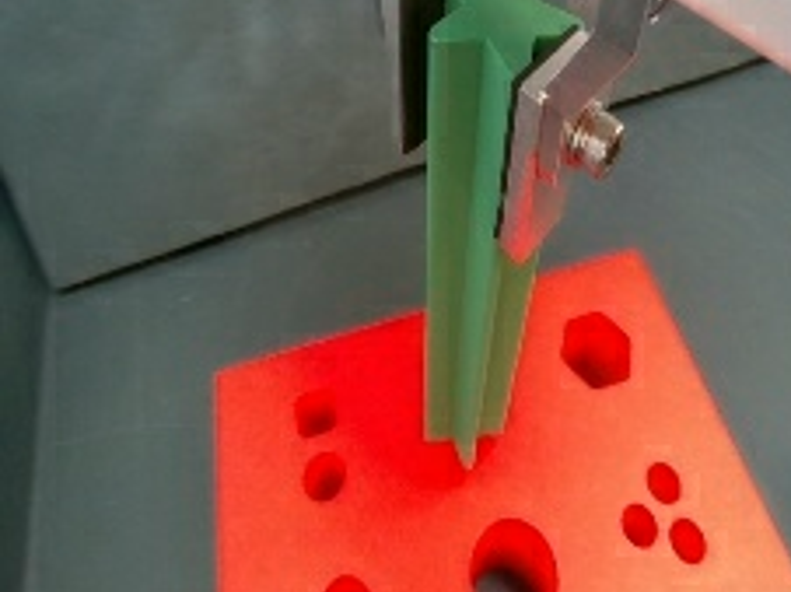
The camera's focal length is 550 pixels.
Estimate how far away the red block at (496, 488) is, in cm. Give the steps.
Physical span ≈ 23.8 cm
Endpoints: (218, 488), (754, 488)
Apparent span = 754 - 218 = 536 px
Distance = focal length * physical span / apparent span = 550 * 23.8 / 536 = 24.4 cm
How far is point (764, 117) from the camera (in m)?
0.441
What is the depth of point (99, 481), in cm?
29.6
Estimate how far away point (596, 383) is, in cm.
31.0
